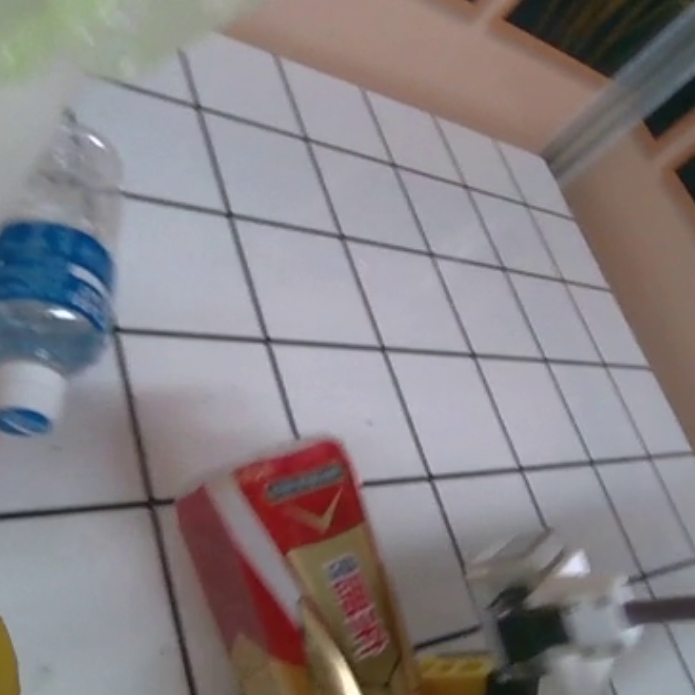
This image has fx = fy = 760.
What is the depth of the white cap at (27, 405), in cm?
31.4
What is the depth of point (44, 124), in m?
0.196
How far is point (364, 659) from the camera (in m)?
0.280
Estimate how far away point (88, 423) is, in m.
0.370
